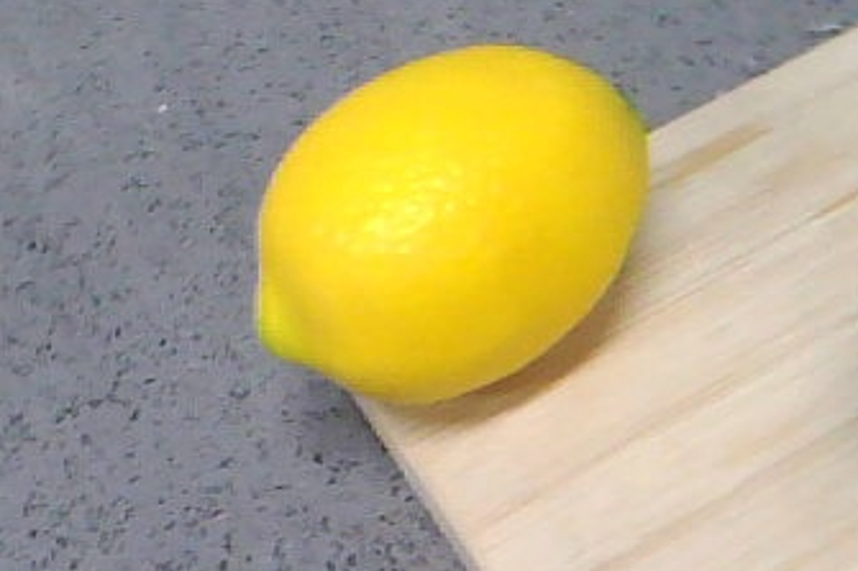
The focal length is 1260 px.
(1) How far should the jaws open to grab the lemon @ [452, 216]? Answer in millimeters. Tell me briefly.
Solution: 67 mm
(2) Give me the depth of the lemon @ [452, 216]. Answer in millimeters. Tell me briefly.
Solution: Looks like 227 mm.
